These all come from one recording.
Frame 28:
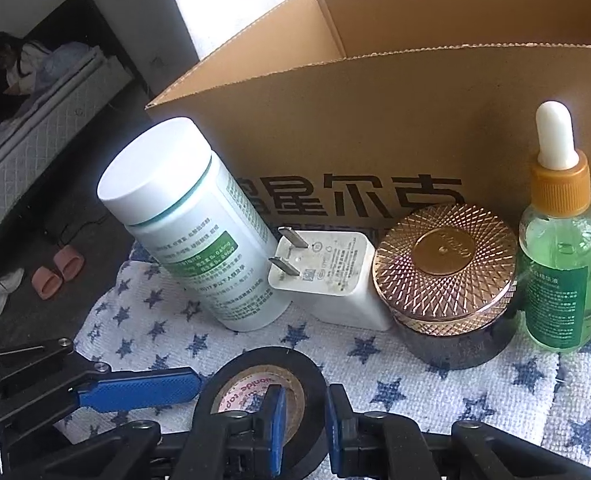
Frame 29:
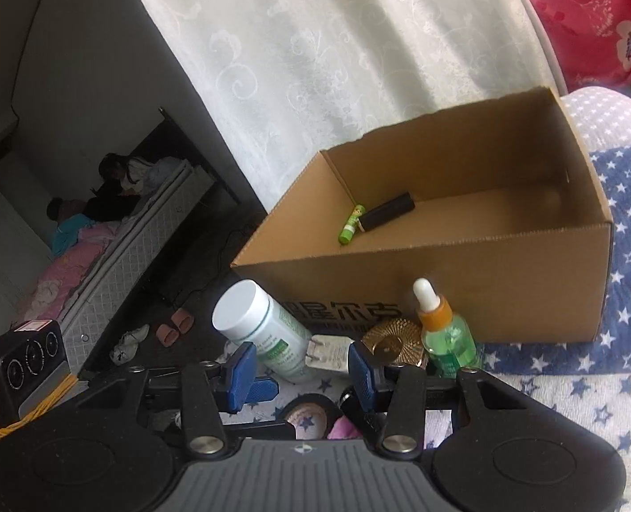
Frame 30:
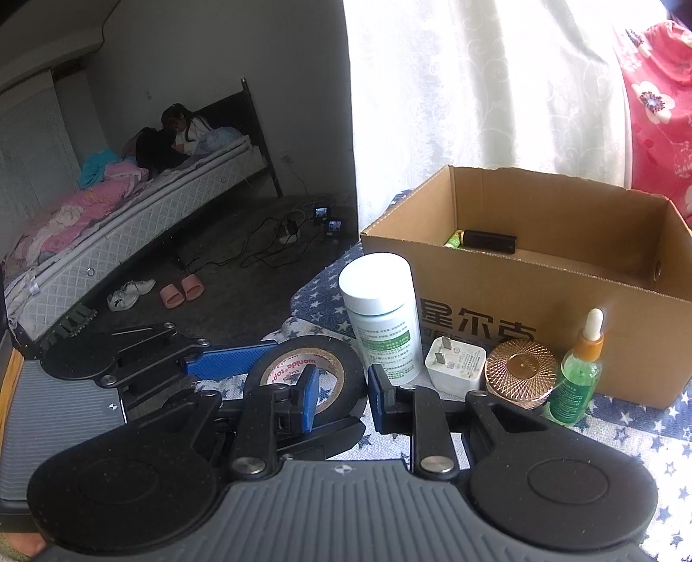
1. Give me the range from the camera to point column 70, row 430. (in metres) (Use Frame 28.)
0.221 meters.
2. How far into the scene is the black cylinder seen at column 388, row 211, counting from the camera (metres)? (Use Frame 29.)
0.416 meters from the camera.
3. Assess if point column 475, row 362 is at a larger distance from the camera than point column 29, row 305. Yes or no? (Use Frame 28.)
No.
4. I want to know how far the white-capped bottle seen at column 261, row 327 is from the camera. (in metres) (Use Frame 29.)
The camera is 0.258 meters from the white-capped bottle seen at column 261, row 327.
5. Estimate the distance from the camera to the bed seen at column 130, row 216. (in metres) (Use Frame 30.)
1.445 meters.
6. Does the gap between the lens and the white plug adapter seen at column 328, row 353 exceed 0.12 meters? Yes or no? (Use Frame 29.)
Yes.
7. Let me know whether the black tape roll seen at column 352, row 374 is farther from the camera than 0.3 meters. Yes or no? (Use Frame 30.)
No.
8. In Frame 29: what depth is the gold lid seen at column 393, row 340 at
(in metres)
The camera is 0.231 meters from the gold lid seen at column 393, row 340.
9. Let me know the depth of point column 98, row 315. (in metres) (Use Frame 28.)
It's 0.291 meters away.
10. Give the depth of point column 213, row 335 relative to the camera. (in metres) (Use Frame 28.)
0.233 meters from the camera.
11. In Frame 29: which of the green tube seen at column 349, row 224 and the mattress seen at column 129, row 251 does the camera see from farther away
My answer is the mattress.
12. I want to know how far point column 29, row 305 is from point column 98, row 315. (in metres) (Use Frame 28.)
Looks like 1.463 meters.
